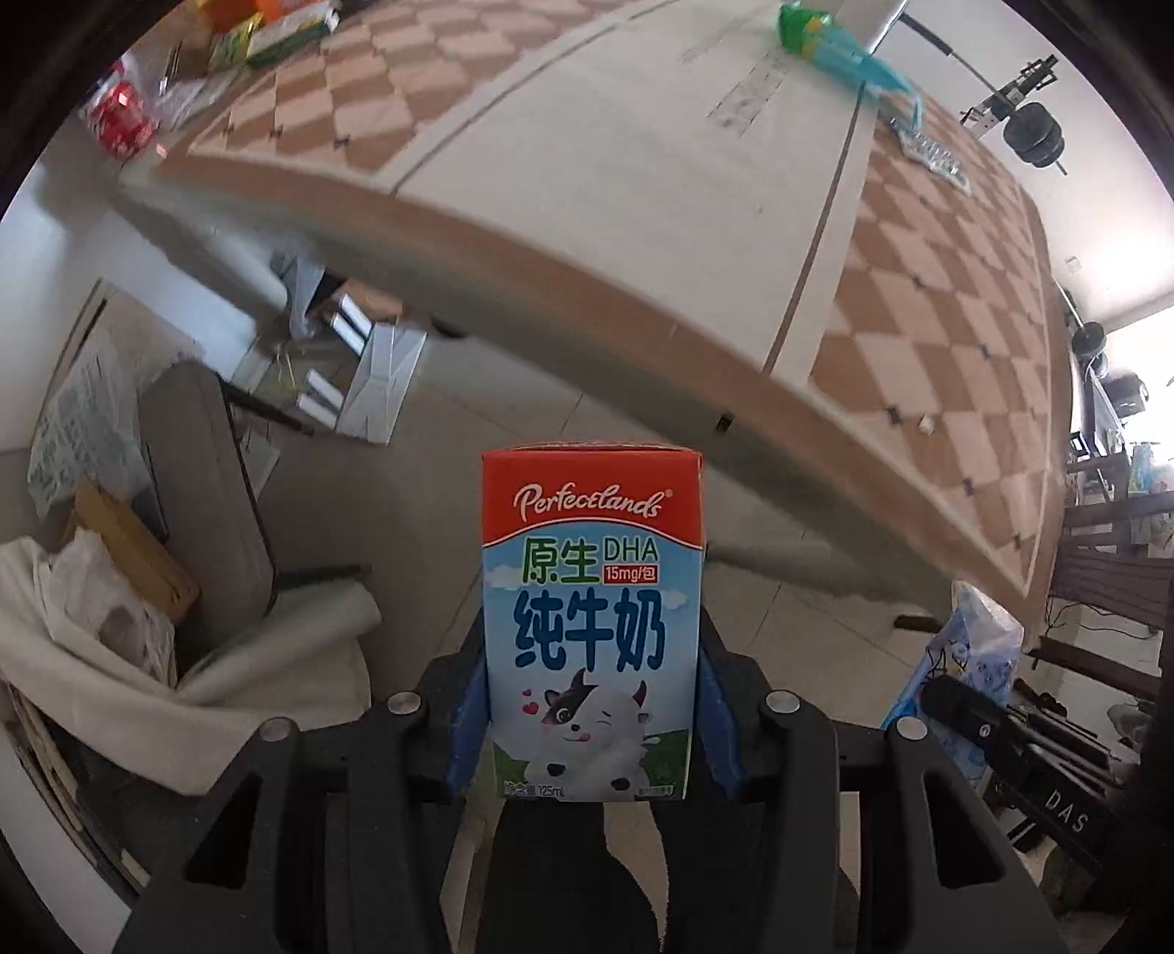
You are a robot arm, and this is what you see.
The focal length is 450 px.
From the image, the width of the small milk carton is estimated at 46 mm.
